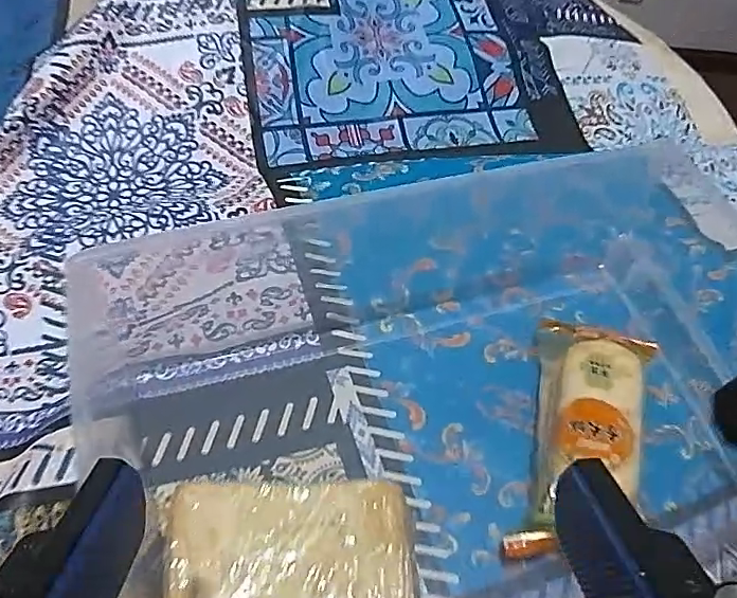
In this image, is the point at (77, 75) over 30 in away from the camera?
No.
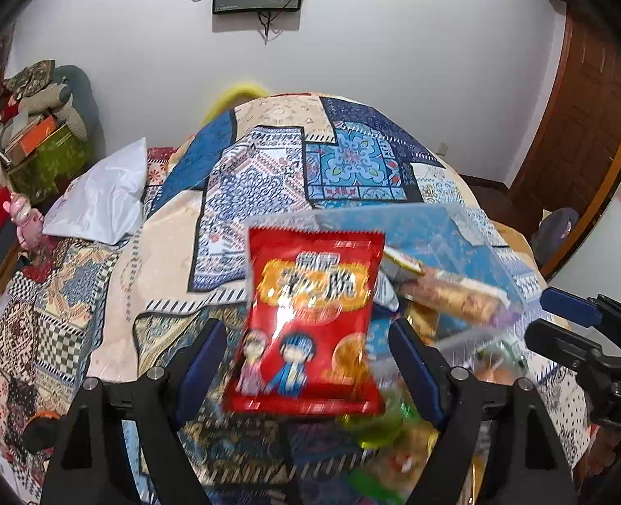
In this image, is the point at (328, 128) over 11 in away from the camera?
Yes.
